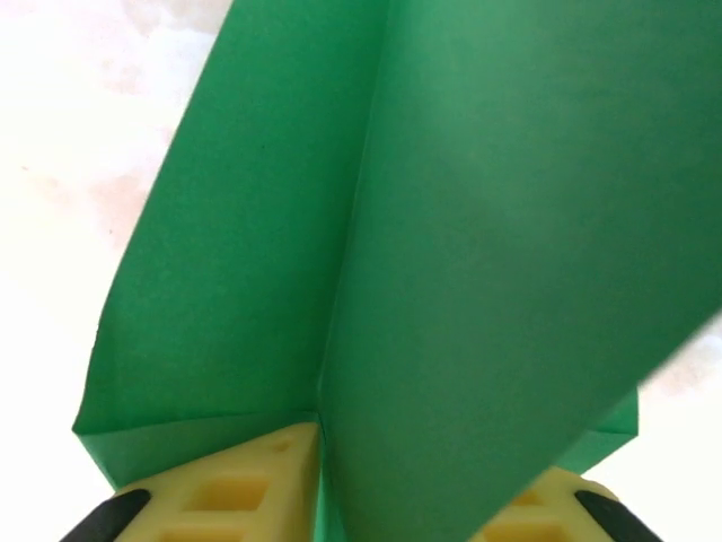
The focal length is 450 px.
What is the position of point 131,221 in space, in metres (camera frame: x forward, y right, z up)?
(0.083, -0.043, 0.010)

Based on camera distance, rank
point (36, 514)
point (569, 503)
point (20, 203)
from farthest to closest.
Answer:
point (36, 514), point (20, 203), point (569, 503)

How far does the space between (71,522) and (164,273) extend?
0.080m

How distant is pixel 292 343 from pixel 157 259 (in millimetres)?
30

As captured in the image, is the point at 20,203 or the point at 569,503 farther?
the point at 20,203

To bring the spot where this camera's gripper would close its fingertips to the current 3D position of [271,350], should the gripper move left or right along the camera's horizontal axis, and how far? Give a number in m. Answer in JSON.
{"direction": "left", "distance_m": 0.018}

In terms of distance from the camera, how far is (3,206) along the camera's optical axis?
8.1 centimetres

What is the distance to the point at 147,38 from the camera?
2.86 inches

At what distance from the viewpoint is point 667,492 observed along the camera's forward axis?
0.112 metres

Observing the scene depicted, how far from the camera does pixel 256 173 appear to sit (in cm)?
7.4

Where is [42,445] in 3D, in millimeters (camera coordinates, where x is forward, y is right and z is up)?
(99, -72, -38)

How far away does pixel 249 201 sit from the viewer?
7.5 cm

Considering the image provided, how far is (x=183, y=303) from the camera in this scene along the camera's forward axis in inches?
2.90

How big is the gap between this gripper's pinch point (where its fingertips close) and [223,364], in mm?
35

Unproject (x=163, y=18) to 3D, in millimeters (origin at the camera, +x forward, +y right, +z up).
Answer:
(72, -32, 42)

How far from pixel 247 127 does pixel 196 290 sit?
0.093 feet

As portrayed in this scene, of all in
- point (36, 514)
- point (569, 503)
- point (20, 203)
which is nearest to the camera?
point (569, 503)

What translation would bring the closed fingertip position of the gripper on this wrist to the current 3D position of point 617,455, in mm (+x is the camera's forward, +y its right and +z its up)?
(13, 62, -8)

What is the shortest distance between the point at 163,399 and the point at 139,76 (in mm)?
55

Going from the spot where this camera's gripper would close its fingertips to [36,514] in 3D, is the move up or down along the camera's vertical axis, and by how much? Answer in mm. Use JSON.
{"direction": "down", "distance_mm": 22}

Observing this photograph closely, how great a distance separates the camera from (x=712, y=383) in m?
0.101

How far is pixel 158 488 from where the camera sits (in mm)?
64

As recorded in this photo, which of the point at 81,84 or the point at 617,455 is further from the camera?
the point at 617,455

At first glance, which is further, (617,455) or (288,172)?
(617,455)

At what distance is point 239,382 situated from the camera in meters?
0.082

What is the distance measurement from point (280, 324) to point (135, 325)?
25 mm
